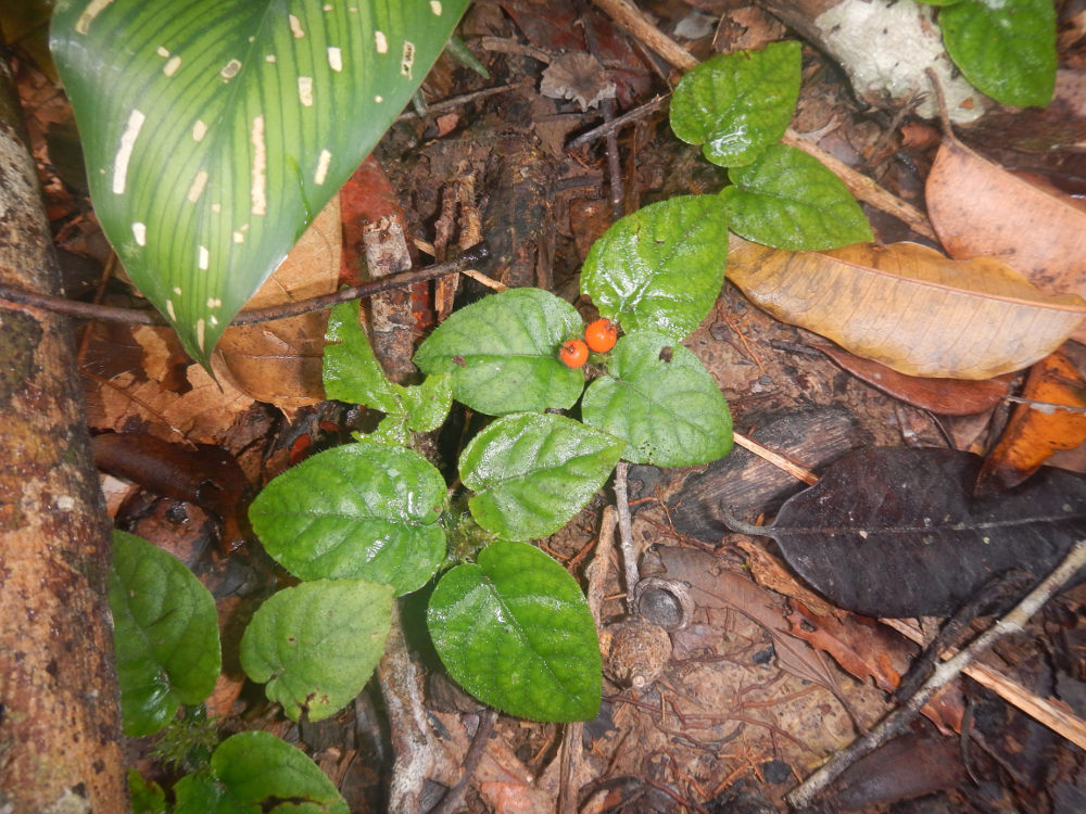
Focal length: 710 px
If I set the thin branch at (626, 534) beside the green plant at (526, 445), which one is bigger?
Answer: the green plant
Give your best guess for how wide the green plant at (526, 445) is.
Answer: 3 in
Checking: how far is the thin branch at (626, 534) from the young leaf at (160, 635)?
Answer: 4 in
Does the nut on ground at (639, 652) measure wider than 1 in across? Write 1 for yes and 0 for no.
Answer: 0
